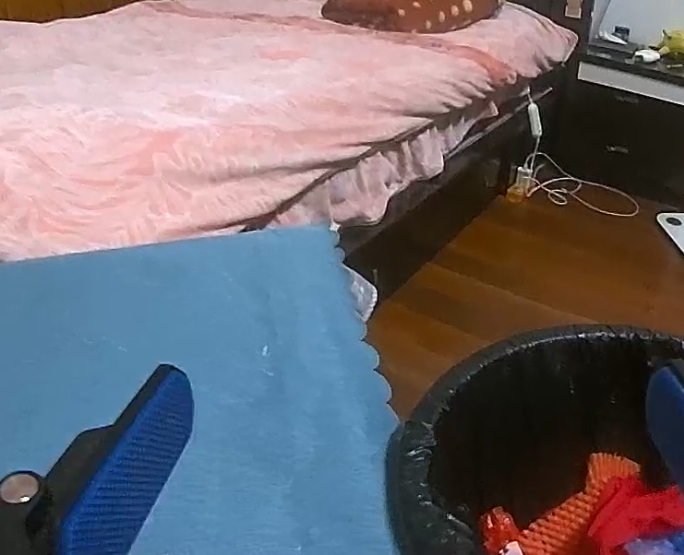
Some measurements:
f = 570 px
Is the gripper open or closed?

Wide open

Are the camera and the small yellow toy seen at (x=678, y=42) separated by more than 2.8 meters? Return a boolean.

false

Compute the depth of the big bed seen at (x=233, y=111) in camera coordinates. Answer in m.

0.93 meters

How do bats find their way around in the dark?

Many bats make high-pitched calls and listen for the echoes.

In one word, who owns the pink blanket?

Unknown

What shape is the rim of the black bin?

Round

